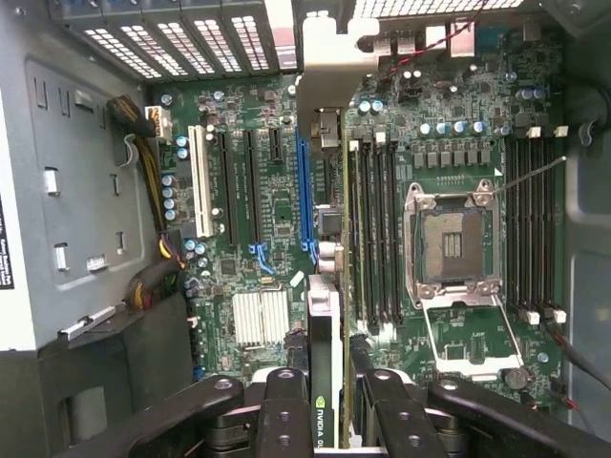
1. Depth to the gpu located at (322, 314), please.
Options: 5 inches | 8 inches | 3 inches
5 inches
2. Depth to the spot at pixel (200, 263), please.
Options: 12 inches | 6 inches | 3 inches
12 inches
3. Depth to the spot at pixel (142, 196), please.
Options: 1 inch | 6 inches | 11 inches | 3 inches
11 inches
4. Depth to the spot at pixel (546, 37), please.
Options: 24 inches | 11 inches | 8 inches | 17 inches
11 inches
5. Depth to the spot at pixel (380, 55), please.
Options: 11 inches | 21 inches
11 inches
